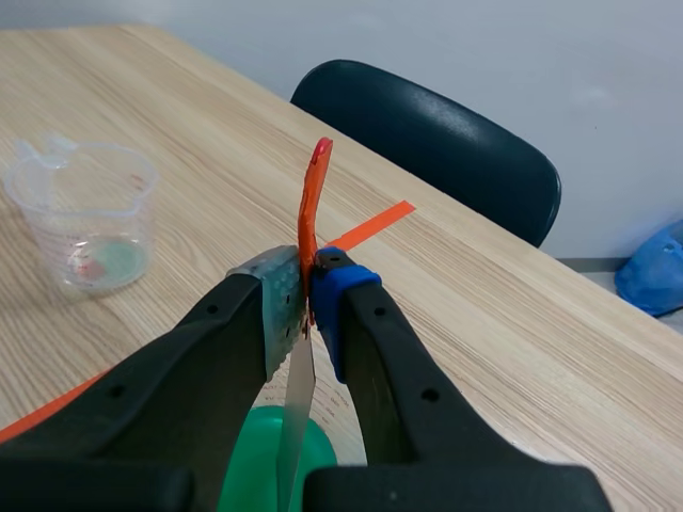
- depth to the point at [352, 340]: 9.5 centimetres
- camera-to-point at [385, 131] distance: 61.5 centimetres
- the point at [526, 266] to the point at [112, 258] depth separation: 16.6 centimetres
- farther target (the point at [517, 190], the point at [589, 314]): The point at [517, 190]
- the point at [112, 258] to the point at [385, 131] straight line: 42.9 centimetres
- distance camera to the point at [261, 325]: 10.2 centimetres
